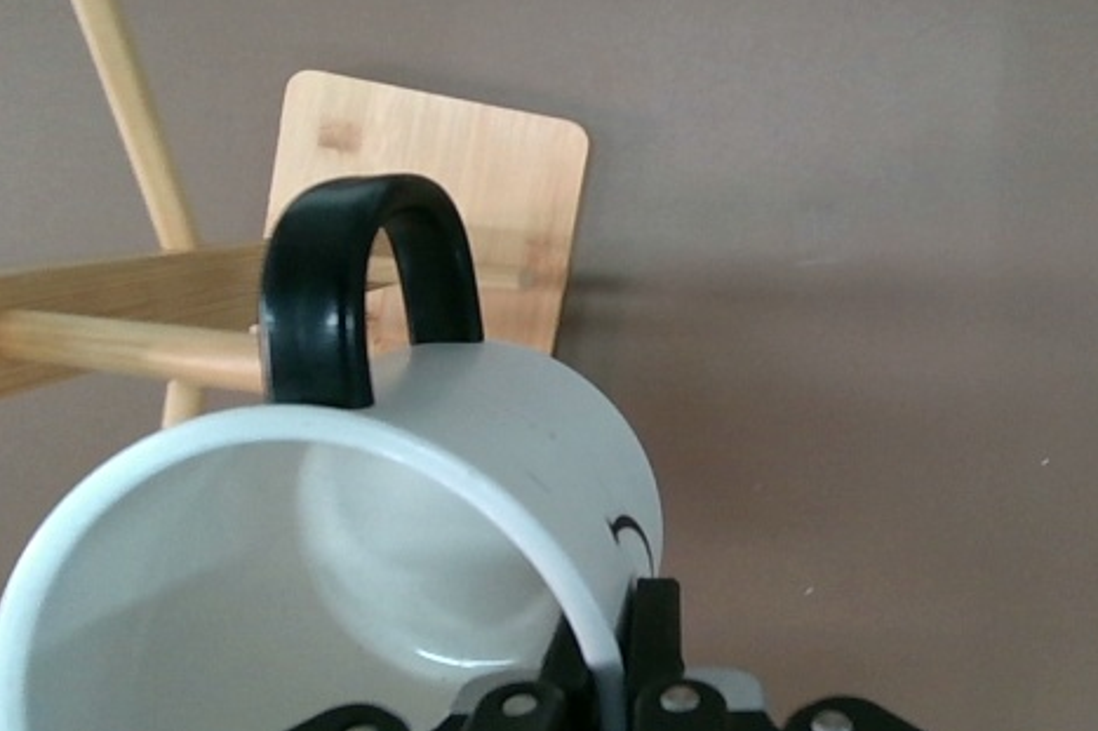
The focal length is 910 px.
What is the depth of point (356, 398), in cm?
14.0
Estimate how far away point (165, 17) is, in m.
0.476
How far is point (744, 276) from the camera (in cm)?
48.2
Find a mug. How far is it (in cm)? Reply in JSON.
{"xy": [384, 534], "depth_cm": 20.6}
